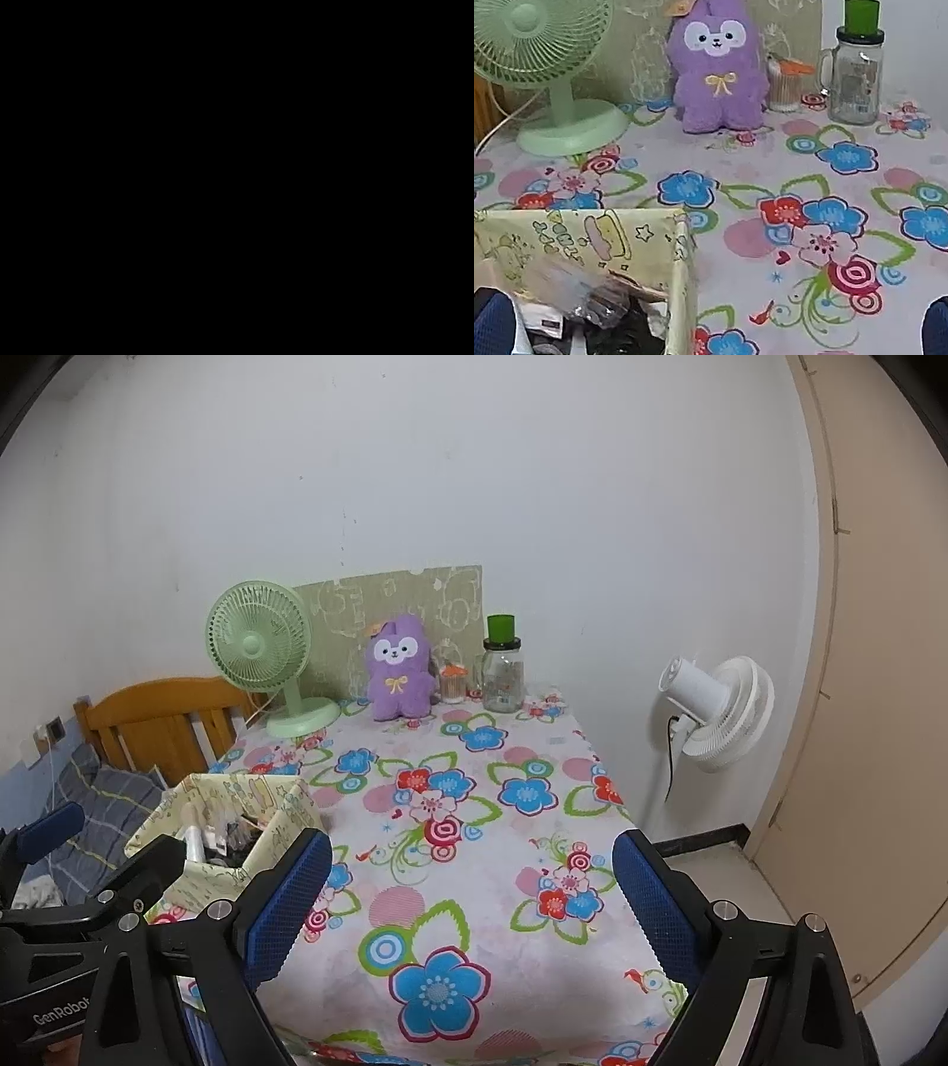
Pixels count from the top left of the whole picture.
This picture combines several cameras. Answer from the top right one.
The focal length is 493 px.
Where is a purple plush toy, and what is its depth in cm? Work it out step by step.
Location: (715, 64)
Edges: (673, 69), (762, 55)
Apparent size = sqrt((762 - 673)**2 + (69 - 55)**2) = 90 px
Actual size ~ 13.3 cm
Distance from the camera = focal length * actual size / apparent size = 493 * 13.3 / 90 = 72.9 cm
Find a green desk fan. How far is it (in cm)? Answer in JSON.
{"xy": [535, 42], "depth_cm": 55.5}
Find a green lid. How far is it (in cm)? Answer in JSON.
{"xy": [862, 17], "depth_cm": 66.1}
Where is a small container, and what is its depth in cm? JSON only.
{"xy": [785, 84], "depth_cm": 75.4}
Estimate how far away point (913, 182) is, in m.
0.575
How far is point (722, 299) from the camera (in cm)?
42.0
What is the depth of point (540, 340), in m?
0.326
